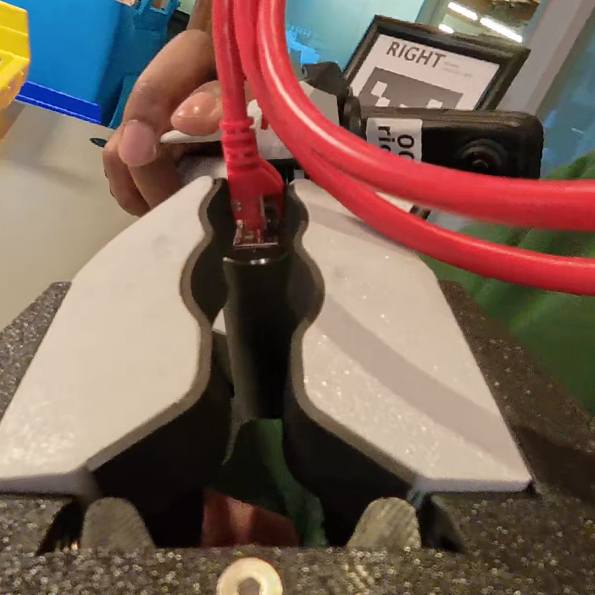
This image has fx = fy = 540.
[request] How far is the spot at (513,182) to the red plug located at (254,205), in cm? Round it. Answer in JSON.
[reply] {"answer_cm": 7}
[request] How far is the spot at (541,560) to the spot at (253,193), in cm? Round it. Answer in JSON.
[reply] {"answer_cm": 9}
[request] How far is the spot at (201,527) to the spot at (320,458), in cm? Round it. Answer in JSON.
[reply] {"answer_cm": 16}
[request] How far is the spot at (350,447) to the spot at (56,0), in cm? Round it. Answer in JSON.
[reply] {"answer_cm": 97}
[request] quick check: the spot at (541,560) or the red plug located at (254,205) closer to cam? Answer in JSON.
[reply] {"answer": "spot at (541,560)"}
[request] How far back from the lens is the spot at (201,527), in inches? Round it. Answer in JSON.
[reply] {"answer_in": 9}
